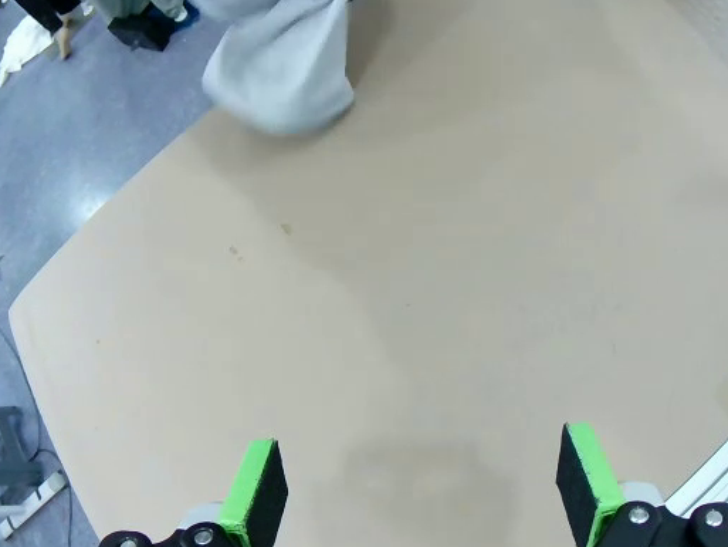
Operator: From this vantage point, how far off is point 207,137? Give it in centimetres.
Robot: 53.2
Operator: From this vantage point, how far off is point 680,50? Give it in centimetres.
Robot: 42.4
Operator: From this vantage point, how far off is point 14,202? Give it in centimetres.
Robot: 184.1
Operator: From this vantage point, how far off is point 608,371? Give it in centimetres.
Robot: 37.8
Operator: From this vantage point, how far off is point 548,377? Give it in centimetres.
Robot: 39.0
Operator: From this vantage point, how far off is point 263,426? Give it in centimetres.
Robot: 43.9
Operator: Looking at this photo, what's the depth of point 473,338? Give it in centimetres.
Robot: 41.3
